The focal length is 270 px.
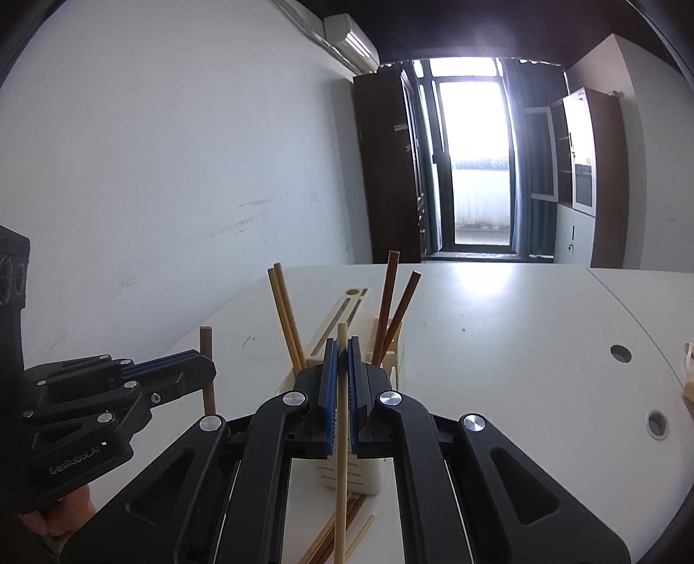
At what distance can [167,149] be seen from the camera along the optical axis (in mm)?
552

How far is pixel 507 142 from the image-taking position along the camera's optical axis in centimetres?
224.6

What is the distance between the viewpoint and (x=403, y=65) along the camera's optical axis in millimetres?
2186

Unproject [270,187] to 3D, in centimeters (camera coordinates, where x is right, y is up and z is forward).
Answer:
(-31.2, 40.4, 101.5)

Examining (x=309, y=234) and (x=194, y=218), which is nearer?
(x=194, y=218)

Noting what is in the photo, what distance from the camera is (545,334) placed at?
0.404 metres

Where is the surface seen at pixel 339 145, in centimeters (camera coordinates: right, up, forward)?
(-4.6, 93.9, 161.3)

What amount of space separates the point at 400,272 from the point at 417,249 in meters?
1.452

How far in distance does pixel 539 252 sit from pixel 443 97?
205.7 cm

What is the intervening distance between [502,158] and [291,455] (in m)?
3.248

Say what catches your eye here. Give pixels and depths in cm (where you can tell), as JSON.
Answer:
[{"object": "holder", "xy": [347, 313]}, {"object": "dark chopstick", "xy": [207, 340], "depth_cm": 12.7}, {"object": "pale chopstick", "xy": [342, 434]}]

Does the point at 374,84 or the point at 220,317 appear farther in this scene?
the point at 374,84

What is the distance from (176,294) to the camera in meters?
0.644

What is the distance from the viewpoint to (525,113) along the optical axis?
1.849 m

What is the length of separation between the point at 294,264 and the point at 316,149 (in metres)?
0.673

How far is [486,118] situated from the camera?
2.230 m

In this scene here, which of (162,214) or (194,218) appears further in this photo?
(194,218)

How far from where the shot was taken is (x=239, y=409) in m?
0.368
